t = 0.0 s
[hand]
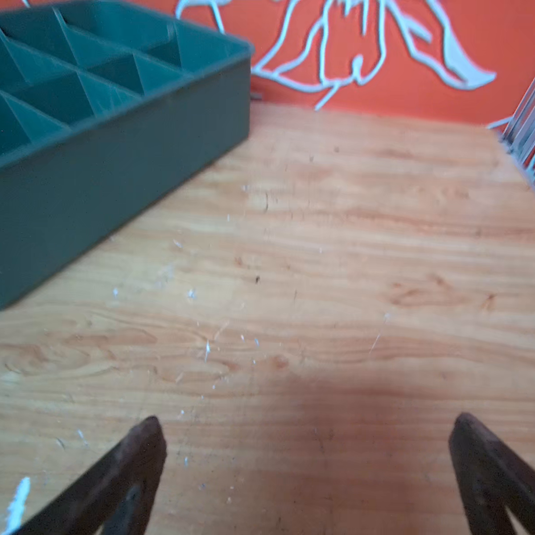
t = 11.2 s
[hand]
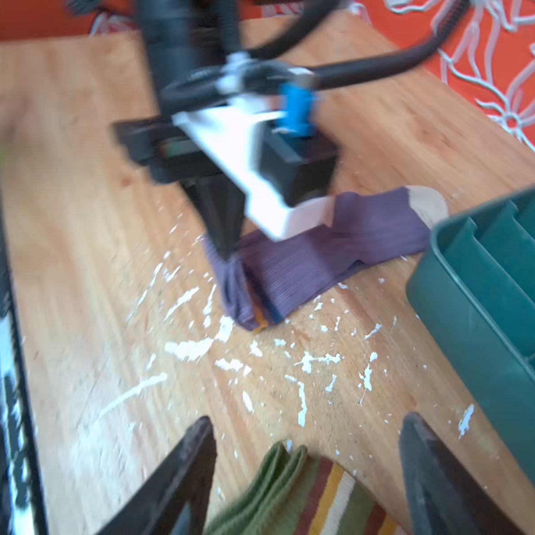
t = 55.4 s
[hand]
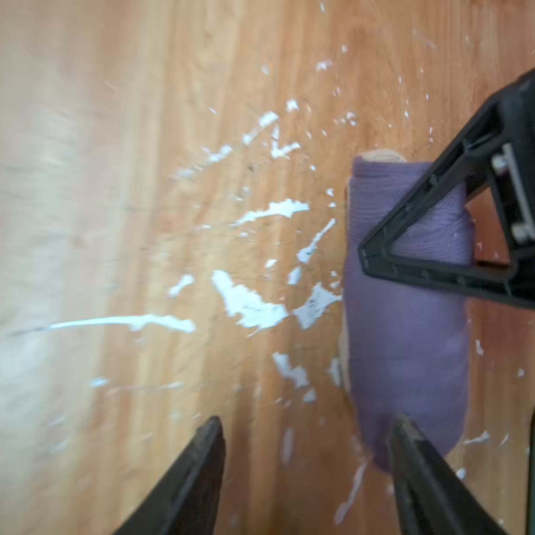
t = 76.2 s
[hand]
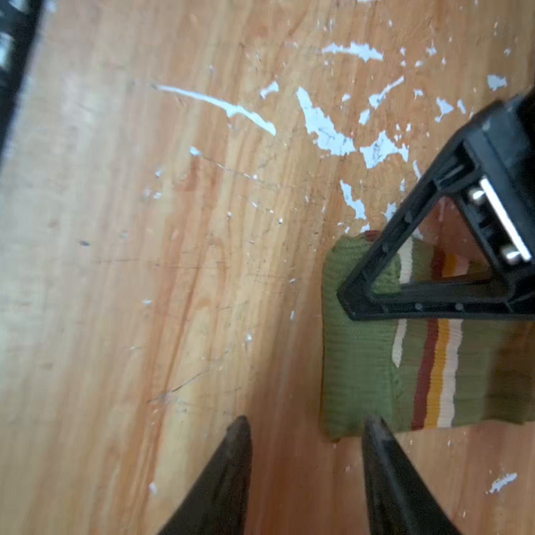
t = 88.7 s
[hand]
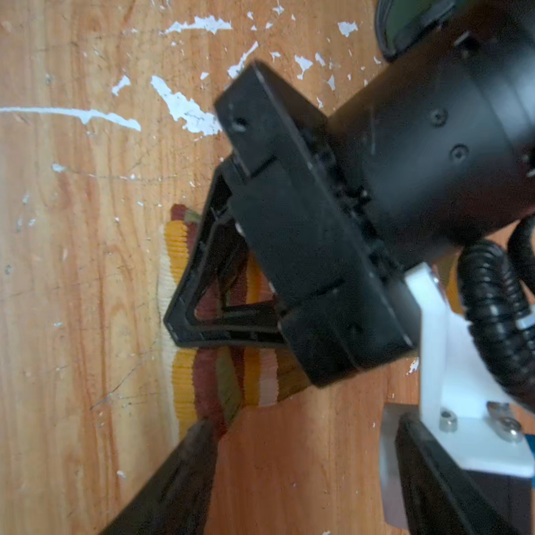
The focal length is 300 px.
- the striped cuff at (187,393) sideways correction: left by 0.050 m
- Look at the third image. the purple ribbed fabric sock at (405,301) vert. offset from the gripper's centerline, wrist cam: up by 0.016 m
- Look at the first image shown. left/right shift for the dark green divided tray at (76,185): left by 0.149 m
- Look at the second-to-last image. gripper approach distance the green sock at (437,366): 0.065 m
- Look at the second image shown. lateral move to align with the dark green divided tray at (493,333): right by 0.137 m
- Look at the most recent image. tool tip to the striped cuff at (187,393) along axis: 0.029 m
